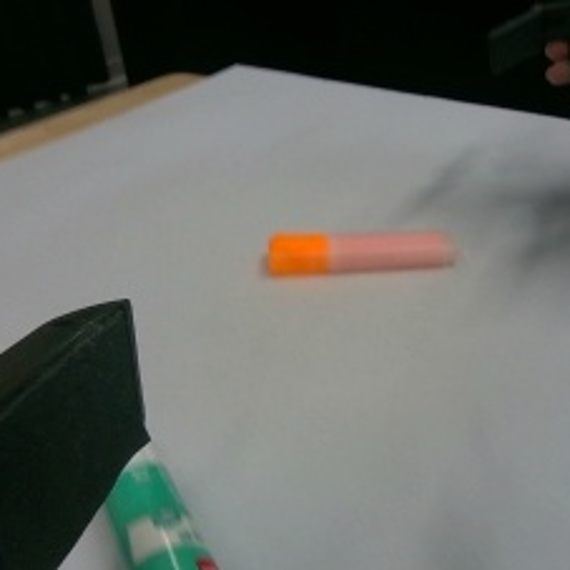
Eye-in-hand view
Teleop here, how wide is the small orange nub so I can set the jaws in cm?
~3.4 cm
